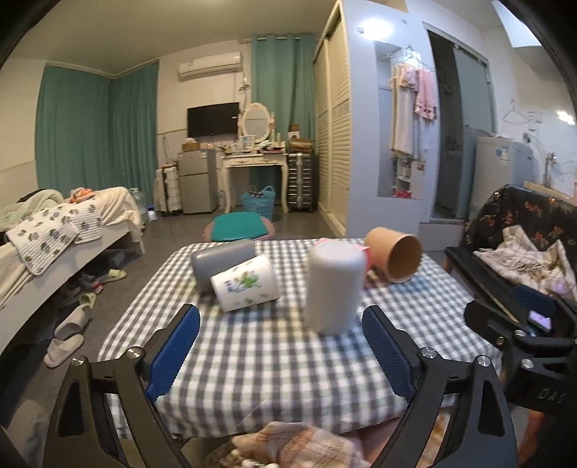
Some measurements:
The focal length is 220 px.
What depth would a depth sensor at the camera report for the printed white cup at x=247, y=284? Say it as you would aloud. twenty-eight centimetres
Does the gap between the lens and the checked worktop at x=274, y=356 exceed 10 centimetres? yes
Could you estimate how far the spot at x=194, y=217 is from the camera? Say it as you would aloud. two hundred fifty-five centimetres
Between the printed white cup at x=247, y=284 and the spot at x=124, y=166, how far is it? Say it as you would aloud. three hundred sixty-nine centimetres
For this image, is the camera closer to the spot at x=297, y=149 or not, when compared with the spot at x=124, y=166? yes
What's the range from the camera to the spot at x=121, y=180? Say it as you would aloud. two hundred eighty centimetres
Judging from the image, how far is the spot at x=194, y=217 from the checked worktop at x=274, y=356? Say it as you would aloud. two hundred fifty-nine centimetres
Distance from the spot at x=254, y=142 to the spot at x=297, y=149? Say it as you would aloud. fifty-seven centimetres
